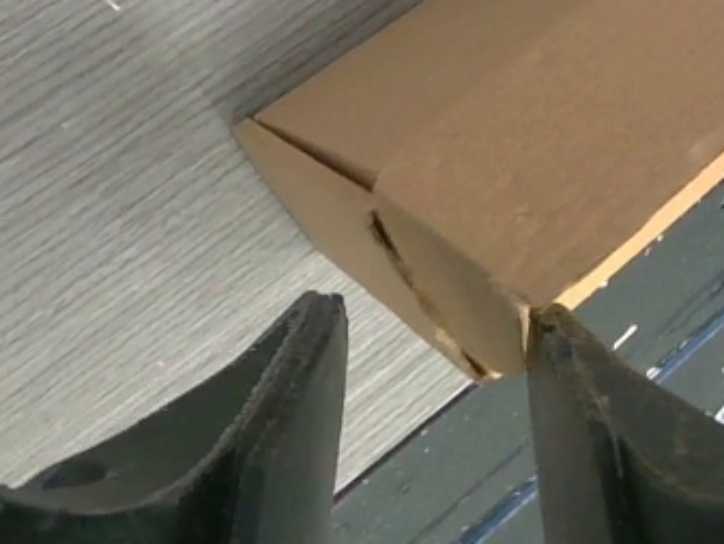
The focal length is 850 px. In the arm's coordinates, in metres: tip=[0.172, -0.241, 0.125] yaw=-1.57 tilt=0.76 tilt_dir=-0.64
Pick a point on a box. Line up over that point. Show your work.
Box: pixel (501, 149)
Spot straight below the gripper: (243, 173)
Error right in the image ≈ 0.021 m
Error up in the image ≈ 0.024 m
Image right, in the arm's axes = (cos(yaw), sin(yaw)) = (cos(-1.57), sin(-1.57)) = (0.001, -1.000)
Image up, in the arm's axes = (-sin(yaw), cos(yaw)) = (1.000, 0.001)
Move = error right * image right + error up * image up = 0.021 * (0.001, -1.000) + 0.024 * (1.000, 0.001) = (0.024, -0.021) m
Target = tip + move = (0.172, -0.241) + (0.024, -0.021) = (0.196, -0.262) m
Distance to move = sqrt(0.024^2 + (-0.021)^2) = 0.032 m
Already lined up (within 0.02 m)? 0.032 >= 0.02, so no
